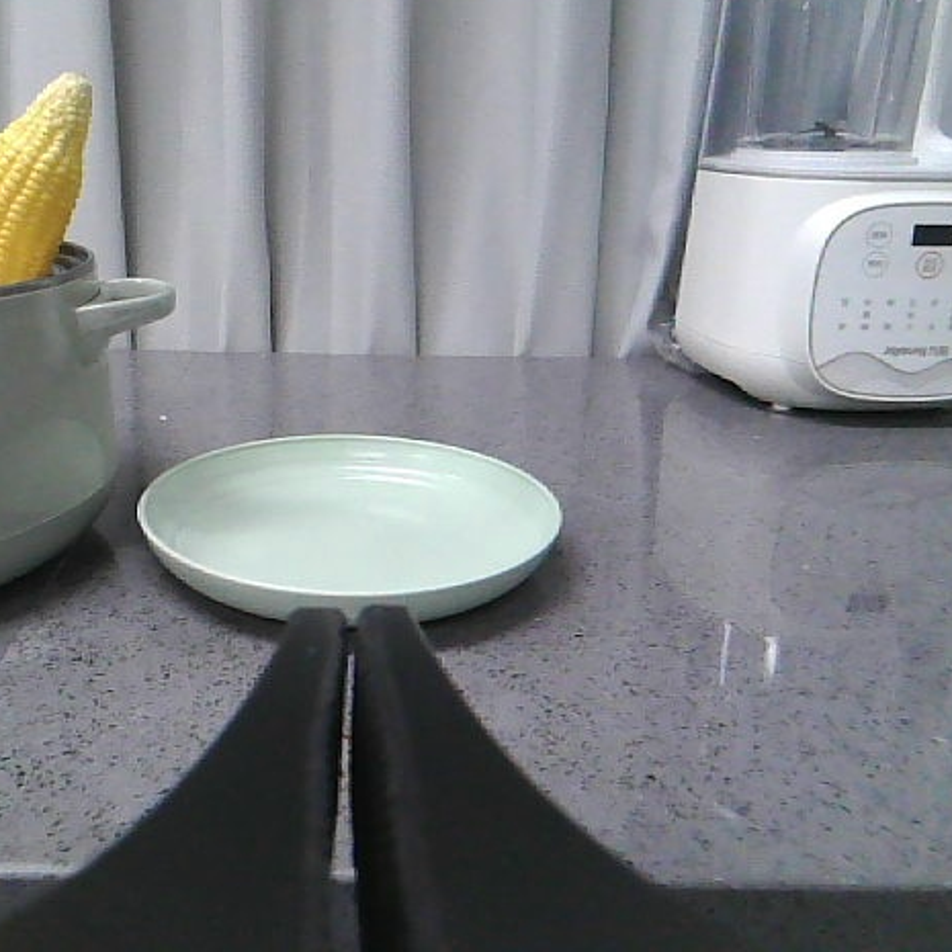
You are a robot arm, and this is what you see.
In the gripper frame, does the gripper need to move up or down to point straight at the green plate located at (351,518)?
down
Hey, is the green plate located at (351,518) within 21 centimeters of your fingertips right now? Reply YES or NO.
NO
